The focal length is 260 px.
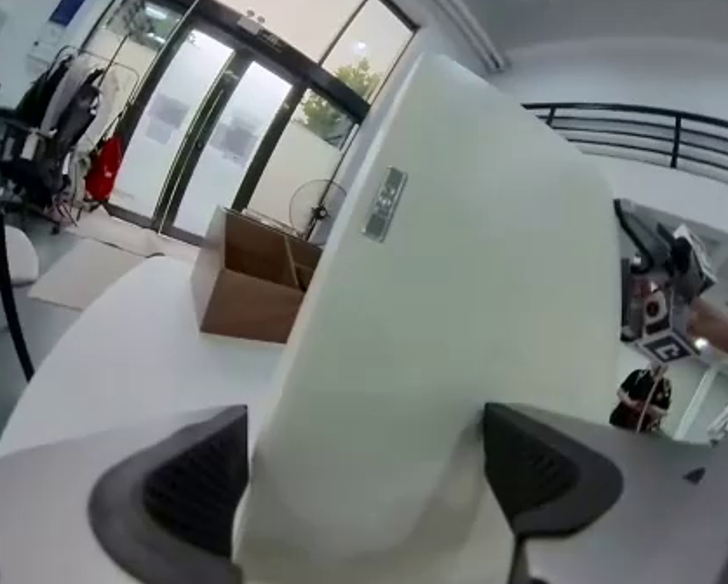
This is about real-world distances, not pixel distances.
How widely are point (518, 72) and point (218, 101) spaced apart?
4.37 m

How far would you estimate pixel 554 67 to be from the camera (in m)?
2.50

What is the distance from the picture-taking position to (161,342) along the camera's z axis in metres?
0.20

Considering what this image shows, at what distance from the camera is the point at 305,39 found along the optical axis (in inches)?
95.98

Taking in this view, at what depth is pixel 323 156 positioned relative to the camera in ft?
10.70

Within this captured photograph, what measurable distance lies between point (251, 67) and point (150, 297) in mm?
3530

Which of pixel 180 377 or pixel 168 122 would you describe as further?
pixel 168 122

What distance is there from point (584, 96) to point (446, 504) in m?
4.22

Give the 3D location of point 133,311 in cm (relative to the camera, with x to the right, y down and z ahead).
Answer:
(-22.8, 2.2, 21.1)

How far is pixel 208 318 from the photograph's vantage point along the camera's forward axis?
0.25 meters

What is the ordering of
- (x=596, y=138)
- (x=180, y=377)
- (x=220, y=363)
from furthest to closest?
(x=596, y=138) > (x=220, y=363) > (x=180, y=377)

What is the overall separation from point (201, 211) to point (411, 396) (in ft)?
11.26

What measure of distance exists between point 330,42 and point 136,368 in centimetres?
411.2

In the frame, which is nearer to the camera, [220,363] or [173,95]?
[220,363]

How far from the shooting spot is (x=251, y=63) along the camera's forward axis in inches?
90.88

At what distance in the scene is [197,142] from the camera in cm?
240.4

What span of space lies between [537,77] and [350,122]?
2.90 metres

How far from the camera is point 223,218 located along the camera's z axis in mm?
284

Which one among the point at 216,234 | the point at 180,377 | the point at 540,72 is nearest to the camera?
the point at 180,377

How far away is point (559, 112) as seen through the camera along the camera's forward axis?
2390 millimetres

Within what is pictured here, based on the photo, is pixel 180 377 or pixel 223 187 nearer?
pixel 180 377

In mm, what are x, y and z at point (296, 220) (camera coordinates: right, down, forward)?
(-848, -898, 3177)

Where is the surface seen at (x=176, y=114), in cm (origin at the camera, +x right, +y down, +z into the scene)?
(-207.4, -193.1, 216.5)
